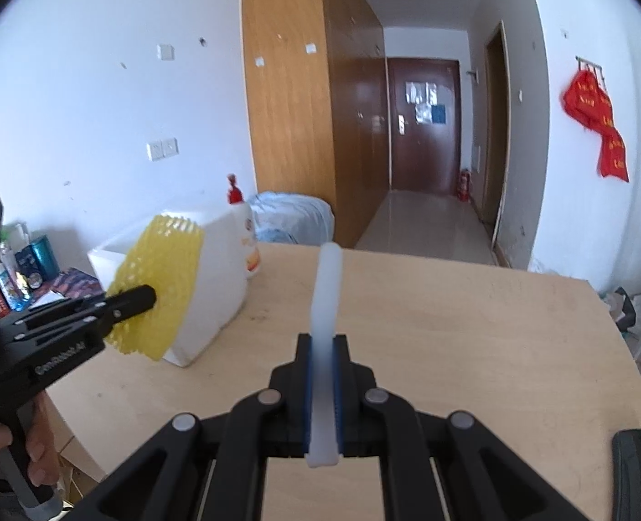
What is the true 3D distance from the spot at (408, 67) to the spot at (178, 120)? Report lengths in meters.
Approximately 3.34m.

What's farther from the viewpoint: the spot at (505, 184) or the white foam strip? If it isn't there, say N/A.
It would be the spot at (505, 184).

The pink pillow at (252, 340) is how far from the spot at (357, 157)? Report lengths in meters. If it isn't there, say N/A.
N/A

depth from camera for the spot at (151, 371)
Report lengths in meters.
The spot at (151, 371) sits about 0.32m away.

